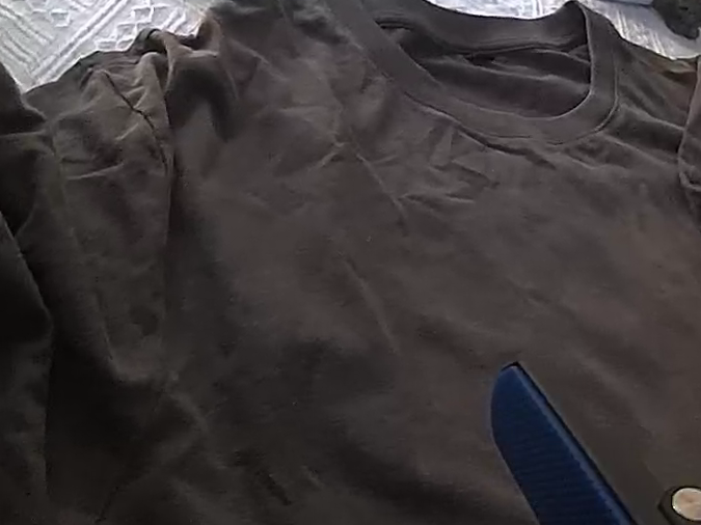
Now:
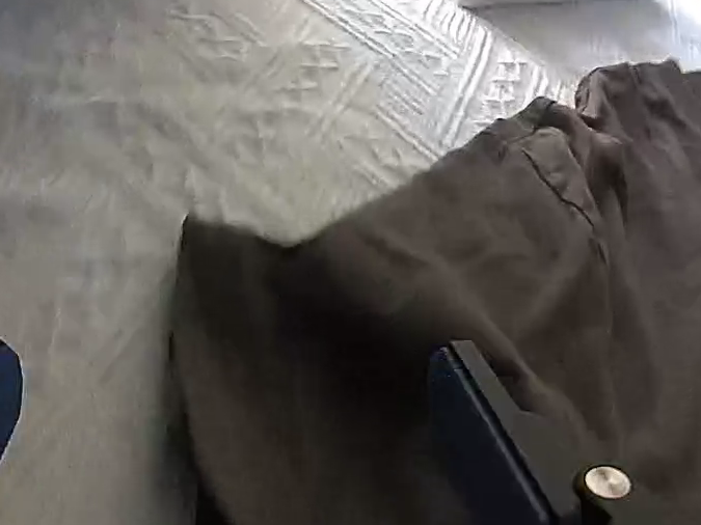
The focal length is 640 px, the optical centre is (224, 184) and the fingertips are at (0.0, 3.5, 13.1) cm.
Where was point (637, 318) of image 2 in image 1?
[205, 218]
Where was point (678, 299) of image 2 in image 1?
[281, 201]
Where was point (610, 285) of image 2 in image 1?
[171, 186]
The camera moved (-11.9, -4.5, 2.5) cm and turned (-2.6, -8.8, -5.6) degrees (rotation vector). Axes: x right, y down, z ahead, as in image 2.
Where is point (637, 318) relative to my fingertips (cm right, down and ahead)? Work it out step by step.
Same point in image 1: (205, 218)
Lens distortion: too large to triangulate
Estimated depth ≈ 18.6 cm
Right of the camera ≈ 14.4 cm
Down from the camera ≈ 4.7 cm
Offset = (right, down, depth) − fingertips = (14.4, 4.7, 18.6) − (0.0, 3.5, 13.1) = (14.4, 1.2, 5.5) cm
Is that point where the fingertips would close? no
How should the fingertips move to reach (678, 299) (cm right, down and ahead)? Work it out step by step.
Same point in image 1: (281, 201)
Lens distortion: too large to triangulate
Estimated depth ≈ 19.3 cm
Right of the camera ≈ 17.1 cm
Down from the camera ≈ 4.3 cm
Offset = (right, down, depth) − fingertips = (17.1, 4.3, 19.3) − (0.0, 3.5, 13.1) = (17.1, 0.8, 6.2) cm
Is that point where the fingertips would close? no
